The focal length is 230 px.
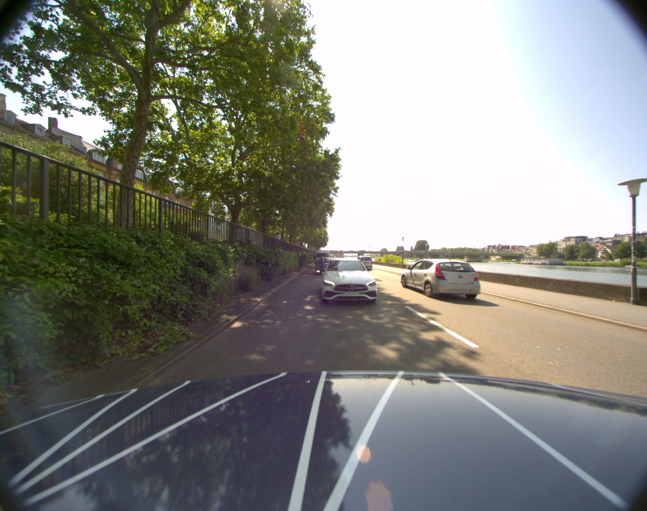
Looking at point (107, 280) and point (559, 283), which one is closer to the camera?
point (107, 280)

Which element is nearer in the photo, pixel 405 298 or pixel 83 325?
pixel 83 325

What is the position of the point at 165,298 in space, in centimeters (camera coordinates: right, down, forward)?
(-291, 74, 414)

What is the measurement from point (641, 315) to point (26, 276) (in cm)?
1291

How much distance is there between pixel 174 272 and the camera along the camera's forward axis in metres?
4.34

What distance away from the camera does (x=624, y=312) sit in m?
6.89

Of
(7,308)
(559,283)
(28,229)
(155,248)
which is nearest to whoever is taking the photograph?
(7,308)

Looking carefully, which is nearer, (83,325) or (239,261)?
(83,325)

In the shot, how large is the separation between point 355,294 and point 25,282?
658cm

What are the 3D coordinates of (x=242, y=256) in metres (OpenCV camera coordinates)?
(-3.13, -0.06, 8.66)

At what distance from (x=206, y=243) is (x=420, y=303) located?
7.40 m

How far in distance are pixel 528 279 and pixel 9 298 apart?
15.6 m

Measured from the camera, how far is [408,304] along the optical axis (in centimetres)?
784

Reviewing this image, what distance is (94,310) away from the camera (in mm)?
2815

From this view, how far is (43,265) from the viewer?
2.55 meters

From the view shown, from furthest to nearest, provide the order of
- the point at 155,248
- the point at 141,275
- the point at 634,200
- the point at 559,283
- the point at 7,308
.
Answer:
the point at 559,283
the point at 634,200
the point at 155,248
the point at 141,275
the point at 7,308

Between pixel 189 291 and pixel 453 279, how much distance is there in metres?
7.31

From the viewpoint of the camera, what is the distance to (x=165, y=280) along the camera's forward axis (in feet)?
13.2

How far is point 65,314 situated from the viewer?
97.7 inches

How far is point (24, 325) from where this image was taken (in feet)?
7.12

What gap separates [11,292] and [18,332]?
1.33 feet

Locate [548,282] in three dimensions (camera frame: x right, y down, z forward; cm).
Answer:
(987, 107, 1003)

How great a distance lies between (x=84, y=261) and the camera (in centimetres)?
285
